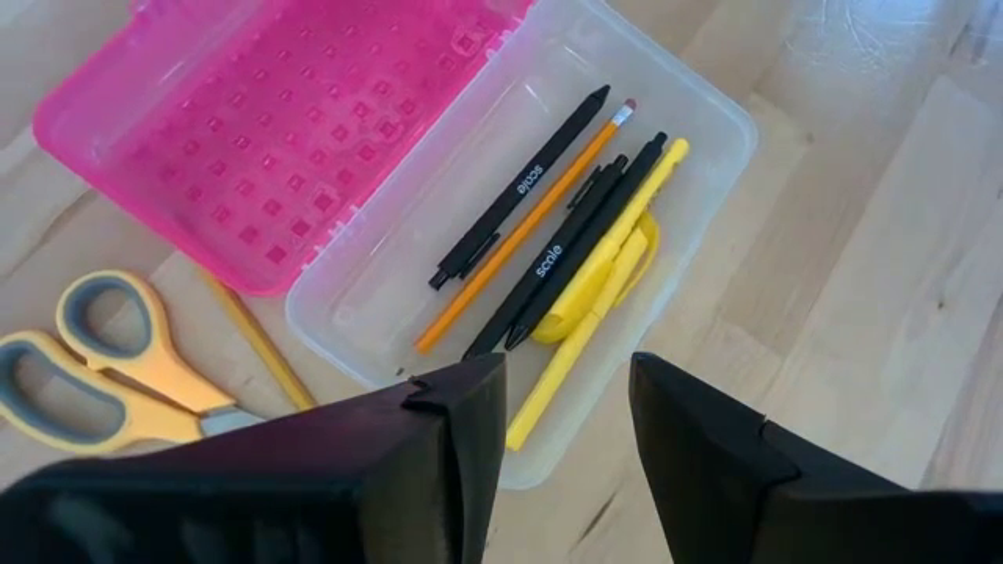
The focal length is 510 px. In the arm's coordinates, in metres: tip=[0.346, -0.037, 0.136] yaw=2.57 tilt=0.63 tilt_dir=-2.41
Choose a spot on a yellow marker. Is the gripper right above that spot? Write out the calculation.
Yellow marker: pixel (569, 310)
Spot straight below the gripper: (473, 400)
Gap right in the image: about 0.045 m
Gap up in the image: about 0.042 m
Image right, in the arm's axes = (cos(yaw), sin(yaw)) = (cos(2.57), sin(2.57)) = (-0.841, 0.541)
Image up, in the arm's axes = (-sin(yaw), cos(yaw)) = (-0.541, -0.841)
Move = gap right * image right + gap up * image up = 0.045 * (-0.841, 0.541) + 0.042 * (-0.541, -0.841) = (-0.061, -0.011) m
New position = tip + move = (0.346, -0.037) + (-0.061, -0.011) = (0.285, -0.048) m
Distance to move = sqrt((-0.061)^2 + (-0.011)^2) = 0.062 m
Lined up (within 0.02 m)? 0.062 >= 0.02, so no
